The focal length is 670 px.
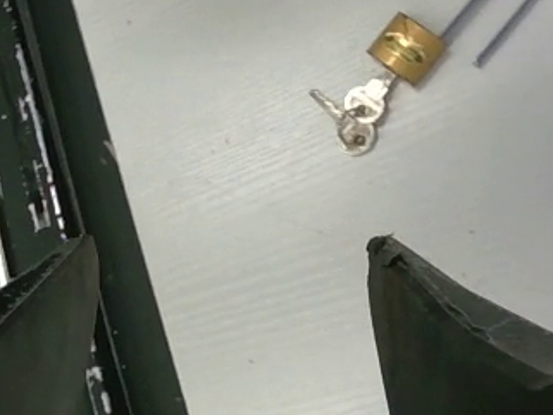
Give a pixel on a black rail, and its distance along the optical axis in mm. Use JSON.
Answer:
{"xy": [61, 104], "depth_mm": 412}

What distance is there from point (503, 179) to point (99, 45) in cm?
24.6

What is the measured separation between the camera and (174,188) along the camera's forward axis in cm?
37.9

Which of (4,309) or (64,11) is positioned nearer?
(4,309)

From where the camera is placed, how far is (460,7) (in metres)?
0.34

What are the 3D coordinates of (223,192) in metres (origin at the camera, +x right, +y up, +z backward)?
(-0.030, 0.009, -0.369)

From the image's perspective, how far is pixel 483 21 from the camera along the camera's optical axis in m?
0.33

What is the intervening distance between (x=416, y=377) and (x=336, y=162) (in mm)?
242

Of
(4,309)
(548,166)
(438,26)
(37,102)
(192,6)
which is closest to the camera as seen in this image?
(4,309)

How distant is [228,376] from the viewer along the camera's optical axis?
14.19 inches

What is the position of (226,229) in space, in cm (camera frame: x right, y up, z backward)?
(-2.7, -1.2, -36.7)

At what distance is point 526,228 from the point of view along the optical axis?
1.045 feet

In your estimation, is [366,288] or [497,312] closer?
[497,312]

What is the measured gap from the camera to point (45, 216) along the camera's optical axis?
1.322ft

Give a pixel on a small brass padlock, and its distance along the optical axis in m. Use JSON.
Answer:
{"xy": [409, 45], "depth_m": 0.332}

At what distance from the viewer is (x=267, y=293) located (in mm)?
357

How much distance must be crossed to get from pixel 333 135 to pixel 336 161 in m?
0.01

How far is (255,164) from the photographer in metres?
0.36

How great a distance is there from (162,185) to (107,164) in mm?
42
